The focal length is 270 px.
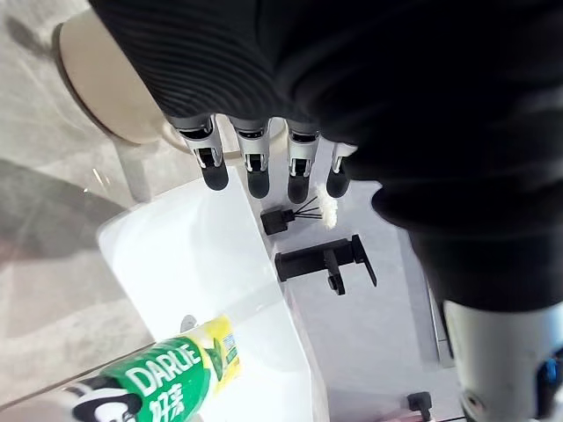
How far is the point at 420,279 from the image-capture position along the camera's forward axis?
59.8 cm

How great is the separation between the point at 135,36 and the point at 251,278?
42.1cm

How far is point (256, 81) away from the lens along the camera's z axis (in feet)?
0.206

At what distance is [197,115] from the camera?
0.281 ft

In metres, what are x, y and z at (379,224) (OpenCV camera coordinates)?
(0.190, 0.005, 0.559)

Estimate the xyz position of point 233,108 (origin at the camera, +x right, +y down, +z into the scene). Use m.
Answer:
(-0.016, -0.032, 0.075)

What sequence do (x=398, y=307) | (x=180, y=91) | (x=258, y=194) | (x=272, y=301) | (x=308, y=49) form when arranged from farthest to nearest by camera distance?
(x=398, y=307) > (x=272, y=301) > (x=258, y=194) > (x=180, y=91) > (x=308, y=49)

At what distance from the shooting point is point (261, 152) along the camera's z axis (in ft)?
0.453

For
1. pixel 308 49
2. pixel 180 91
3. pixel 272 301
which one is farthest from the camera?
pixel 272 301

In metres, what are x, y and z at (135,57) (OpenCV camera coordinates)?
(-0.036, -0.038, 0.061)

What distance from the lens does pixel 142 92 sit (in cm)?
14.0

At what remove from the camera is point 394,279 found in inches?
23.57

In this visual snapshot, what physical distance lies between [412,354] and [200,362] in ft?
2.210

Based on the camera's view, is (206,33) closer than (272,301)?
Yes

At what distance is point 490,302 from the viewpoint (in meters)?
0.056

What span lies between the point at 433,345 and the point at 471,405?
713 mm

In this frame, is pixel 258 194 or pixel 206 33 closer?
pixel 206 33

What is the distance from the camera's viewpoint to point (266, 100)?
0.069 metres

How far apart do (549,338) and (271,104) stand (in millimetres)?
82

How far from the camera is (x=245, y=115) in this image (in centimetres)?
7.8

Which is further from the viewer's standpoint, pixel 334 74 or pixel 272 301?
pixel 272 301
